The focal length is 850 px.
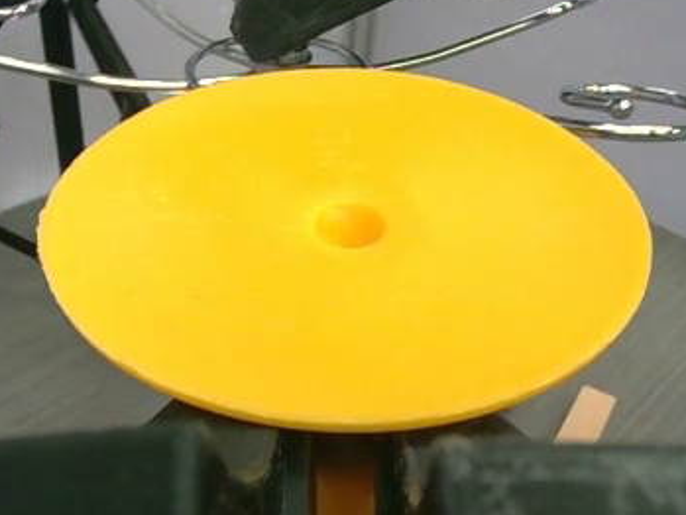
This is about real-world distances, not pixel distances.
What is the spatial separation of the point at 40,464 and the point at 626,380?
0.634 meters

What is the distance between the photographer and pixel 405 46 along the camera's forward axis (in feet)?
3.275

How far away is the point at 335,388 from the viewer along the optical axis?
3.27 inches

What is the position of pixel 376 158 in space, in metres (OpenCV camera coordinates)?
(0.005, -0.014, 0.118)

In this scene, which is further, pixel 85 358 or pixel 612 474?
pixel 85 358

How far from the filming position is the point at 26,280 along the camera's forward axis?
68.5cm

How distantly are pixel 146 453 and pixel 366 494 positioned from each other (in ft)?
0.186

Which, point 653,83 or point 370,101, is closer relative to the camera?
point 370,101

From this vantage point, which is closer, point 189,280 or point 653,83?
point 189,280

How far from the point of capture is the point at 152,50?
82.9 cm

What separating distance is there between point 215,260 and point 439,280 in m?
0.026

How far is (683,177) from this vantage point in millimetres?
802

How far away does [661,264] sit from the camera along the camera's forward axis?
29.62 inches

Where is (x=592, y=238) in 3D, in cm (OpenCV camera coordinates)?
(3.1, -0.2, 10.4)

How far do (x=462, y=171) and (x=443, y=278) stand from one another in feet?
0.076

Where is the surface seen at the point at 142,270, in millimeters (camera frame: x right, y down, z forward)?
(-22, 1, 96)

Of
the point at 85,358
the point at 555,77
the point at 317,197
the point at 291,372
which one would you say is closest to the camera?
the point at 291,372

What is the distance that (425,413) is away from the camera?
0.081 meters

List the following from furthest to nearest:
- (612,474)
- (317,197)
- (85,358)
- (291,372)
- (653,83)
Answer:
(653,83) > (85,358) > (317,197) > (291,372) > (612,474)

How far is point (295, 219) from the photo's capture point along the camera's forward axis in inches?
4.20

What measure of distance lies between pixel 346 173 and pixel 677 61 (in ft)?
2.444

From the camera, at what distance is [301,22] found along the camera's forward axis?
21.6 centimetres
